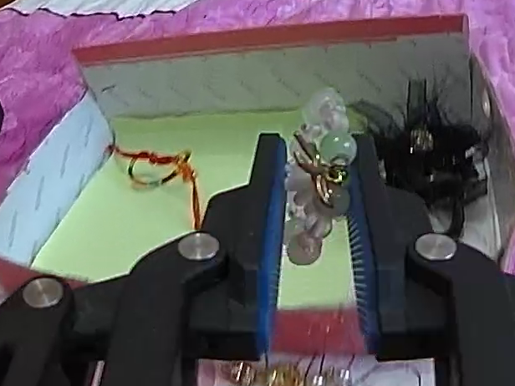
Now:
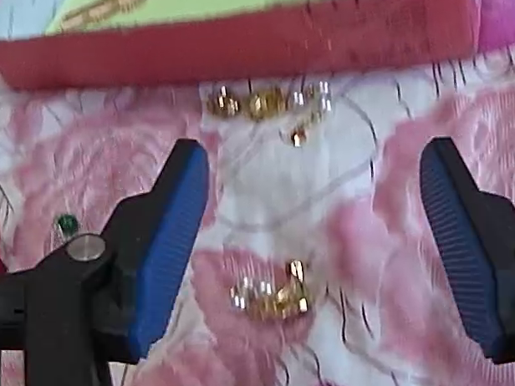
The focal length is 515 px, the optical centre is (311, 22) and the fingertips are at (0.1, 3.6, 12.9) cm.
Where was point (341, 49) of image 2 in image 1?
[363, 334]
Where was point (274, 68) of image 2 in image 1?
[293, 346]
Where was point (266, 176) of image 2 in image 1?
out of view
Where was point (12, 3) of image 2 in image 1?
[16, 208]
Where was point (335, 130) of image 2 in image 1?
out of view
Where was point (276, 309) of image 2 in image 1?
out of view
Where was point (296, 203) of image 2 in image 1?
out of view
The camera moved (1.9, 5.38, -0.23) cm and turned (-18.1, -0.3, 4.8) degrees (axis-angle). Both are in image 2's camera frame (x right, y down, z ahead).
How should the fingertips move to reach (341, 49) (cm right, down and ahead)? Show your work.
Same point in image 1: (363, 334)
Lens distortion: too large to triangulate
Estimated depth ≈ 20.9 cm
Right of the camera = (x - centre x) × depth / focal length = (341 - 311) × 20.9 / 515 = 1.2 cm
Down from the camera = (y - centre y) × depth / focal length = (49 - 22) × 20.9 / 515 = 1.1 cm
From the fingertips = (right, down, depth) - fingertips = (1.2, 1.1, 20.9) - (0.1, 3.6, 12.9) = (1.1, -2.5, 8.0) cm
If I closed now, would that point be between the fingertips? no
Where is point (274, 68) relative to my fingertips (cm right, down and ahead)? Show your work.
Same point in image 1: (293, 346)
Lens distortion: too large to triangulate
Estimated depth ≈ 22.3 cm
Right of the camera = (x - centre x) × depth / focal length = (274 - 311) × 22.3 / 515 = -1.6 cm
Down from the camera = (y - centre y) × depth / focal length = (68 - 22) × 22.3 / 515 = 2.0 cm
From the fingertips = (right, down, depth) - fingertips = (-1.6, 2.0, 22.3) - (0.1, 3.6, 12.9) = (-1.7, -1.6, 9.4) cm
If I closed now, would that point be between the fingertips? no
